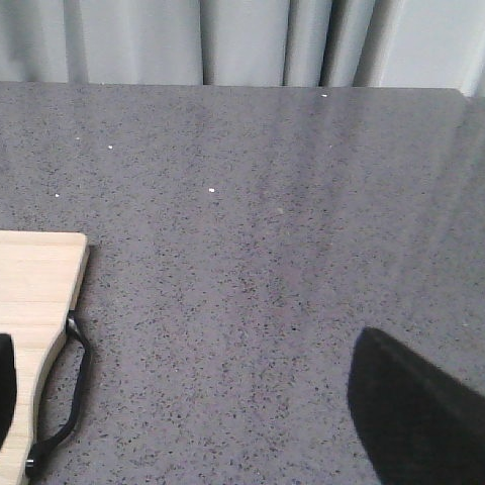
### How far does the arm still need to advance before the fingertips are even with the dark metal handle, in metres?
0.126 meters

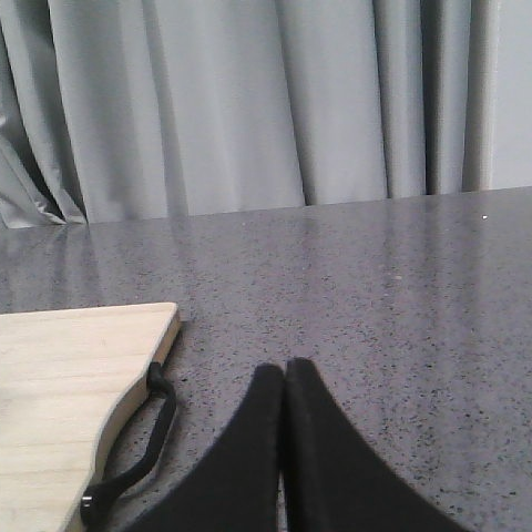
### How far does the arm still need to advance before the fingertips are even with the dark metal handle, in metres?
0.082 meters

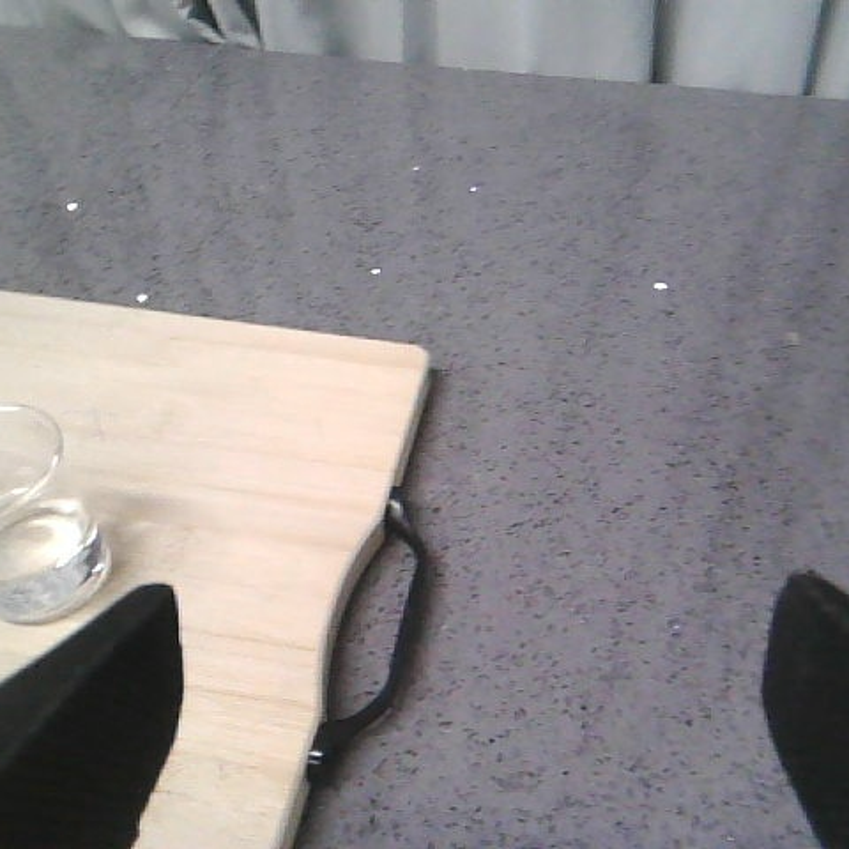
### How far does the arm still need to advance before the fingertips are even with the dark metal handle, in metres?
0.122 meters

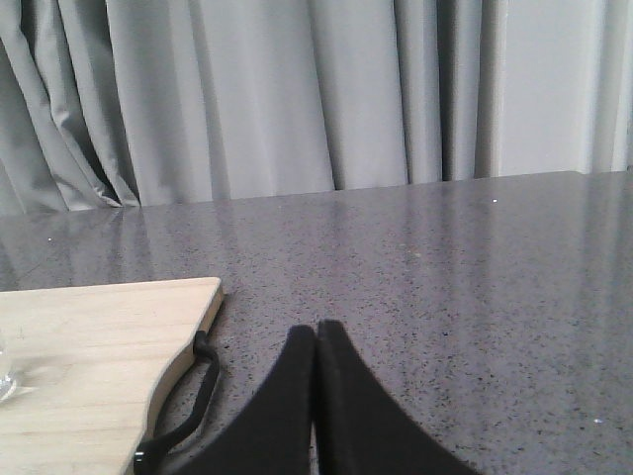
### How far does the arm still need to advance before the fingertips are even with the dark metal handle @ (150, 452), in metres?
0.079 meters

